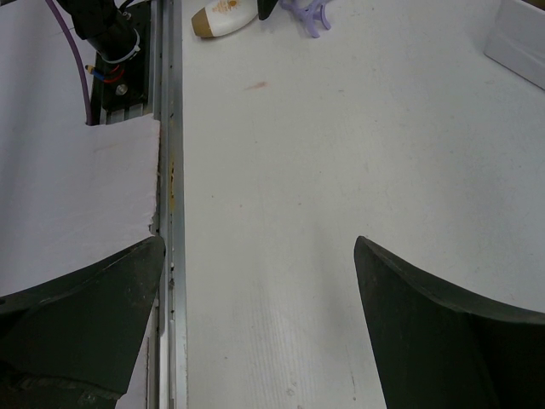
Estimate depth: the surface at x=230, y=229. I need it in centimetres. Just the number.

36.3

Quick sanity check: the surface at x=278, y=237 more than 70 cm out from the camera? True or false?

false

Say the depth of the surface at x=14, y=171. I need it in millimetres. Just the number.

492

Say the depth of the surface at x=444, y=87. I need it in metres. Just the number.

0.353

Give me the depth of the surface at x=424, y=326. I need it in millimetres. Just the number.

84

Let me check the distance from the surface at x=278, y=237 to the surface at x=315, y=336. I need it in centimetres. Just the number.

10.2

